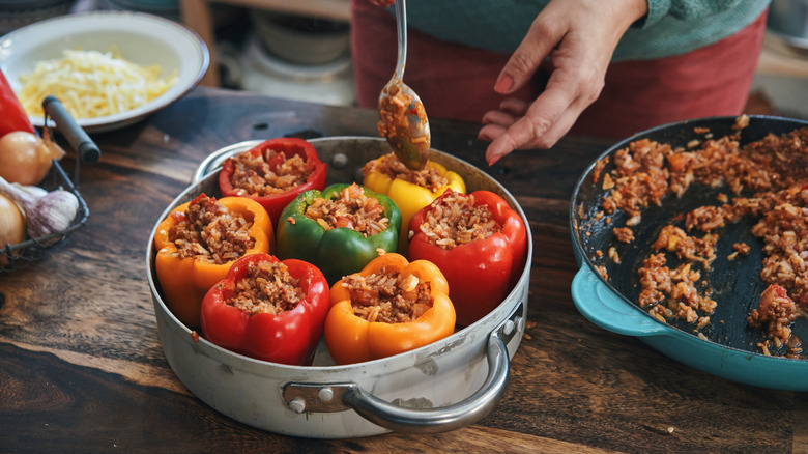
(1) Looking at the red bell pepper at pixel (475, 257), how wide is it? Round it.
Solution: Best guess: 0.08 metres.
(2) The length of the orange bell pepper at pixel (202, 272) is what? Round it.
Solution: 0.09 metres.
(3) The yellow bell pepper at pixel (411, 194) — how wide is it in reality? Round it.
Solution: Maybe 0.08 metres.
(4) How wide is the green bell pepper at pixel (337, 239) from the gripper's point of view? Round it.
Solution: About 0.09 metres across.
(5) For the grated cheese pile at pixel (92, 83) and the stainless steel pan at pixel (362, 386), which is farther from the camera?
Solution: Farther: the grated cheese pile
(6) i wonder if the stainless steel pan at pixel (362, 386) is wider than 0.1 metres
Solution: yes
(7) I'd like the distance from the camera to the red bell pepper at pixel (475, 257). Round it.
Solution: I'd estimate 0.73 metres.
